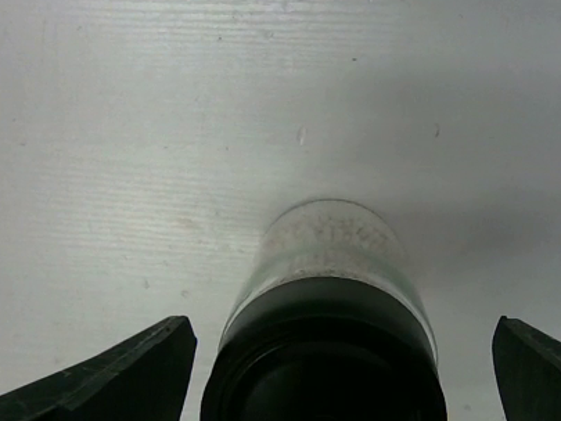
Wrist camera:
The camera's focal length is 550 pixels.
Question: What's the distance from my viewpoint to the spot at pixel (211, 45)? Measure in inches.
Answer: Maybe 8.4 in.

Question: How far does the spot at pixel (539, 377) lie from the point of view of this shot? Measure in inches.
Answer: Close to 4.1 in.

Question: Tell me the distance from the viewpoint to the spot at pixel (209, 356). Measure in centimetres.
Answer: I'd estimate 24.9 cm.

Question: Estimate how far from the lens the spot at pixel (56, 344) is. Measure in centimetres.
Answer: 25.4 cm from the camera.

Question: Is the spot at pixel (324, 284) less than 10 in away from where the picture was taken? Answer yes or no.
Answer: Yes

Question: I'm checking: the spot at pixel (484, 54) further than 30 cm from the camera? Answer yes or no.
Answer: No

